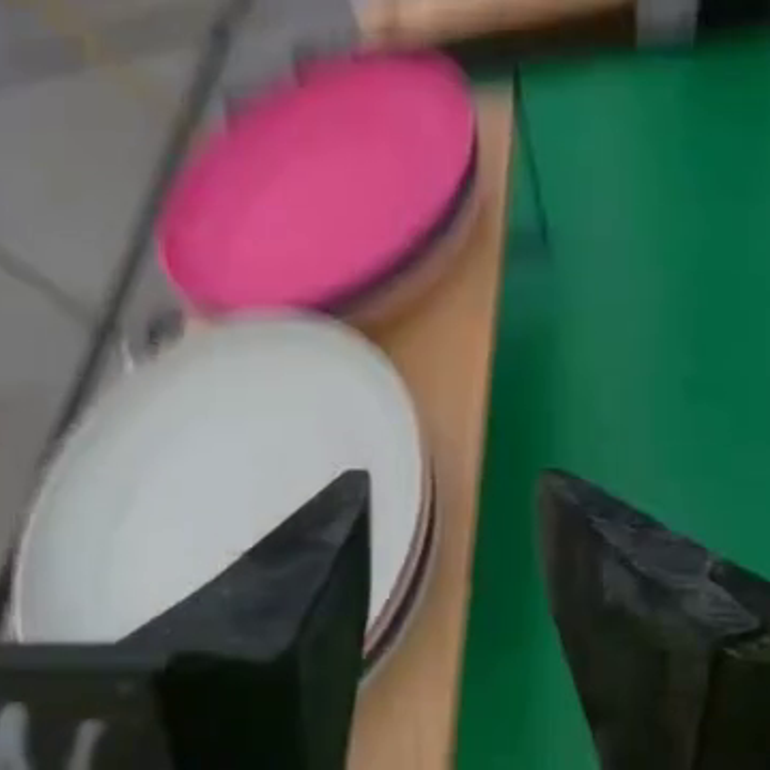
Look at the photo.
To grasp the white plate seen at (268, 405), the jaws have to slide left.
Counting only the direction the gripper points, the white plate seen at (268, 405) is ahead of the jaw tips by 23.1 centimetres.
